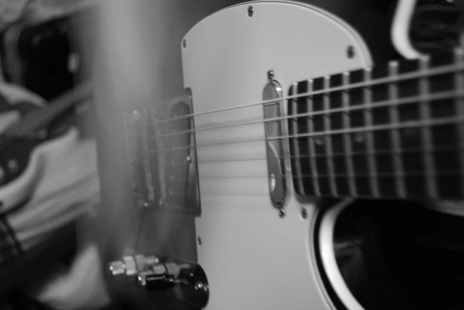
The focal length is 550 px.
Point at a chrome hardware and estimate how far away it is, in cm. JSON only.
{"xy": [275, 144], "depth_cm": 27.9}
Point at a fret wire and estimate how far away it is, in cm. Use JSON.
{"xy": [426, 128], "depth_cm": 21.5}
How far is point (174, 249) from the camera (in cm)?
36.3
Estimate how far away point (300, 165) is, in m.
0.261
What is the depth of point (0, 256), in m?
0.376
